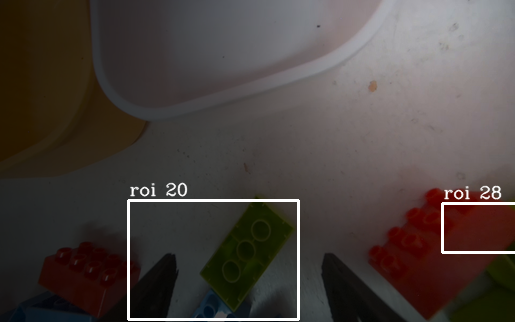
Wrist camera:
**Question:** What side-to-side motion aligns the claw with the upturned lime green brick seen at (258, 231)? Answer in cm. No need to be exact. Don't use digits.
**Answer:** One centimetre to the right.

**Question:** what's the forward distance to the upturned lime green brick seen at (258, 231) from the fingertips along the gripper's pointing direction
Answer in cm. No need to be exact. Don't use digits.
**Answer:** Three centimetres.

